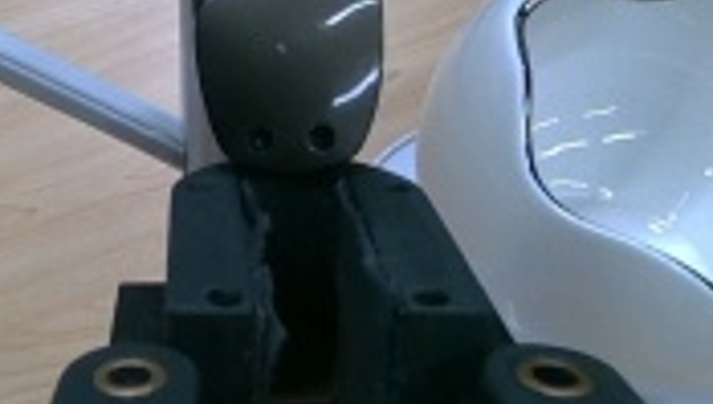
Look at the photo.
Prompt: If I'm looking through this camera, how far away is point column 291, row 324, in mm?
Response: 109 millimetres.

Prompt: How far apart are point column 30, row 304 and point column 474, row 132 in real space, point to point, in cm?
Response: 15.5 centimetres.

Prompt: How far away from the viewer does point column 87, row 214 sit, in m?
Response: 0.314 metres.

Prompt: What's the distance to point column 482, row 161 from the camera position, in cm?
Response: 23.2 centimetres.

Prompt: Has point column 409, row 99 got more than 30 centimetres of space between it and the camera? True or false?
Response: True.

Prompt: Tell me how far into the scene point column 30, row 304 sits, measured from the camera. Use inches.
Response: 11.1 inches.

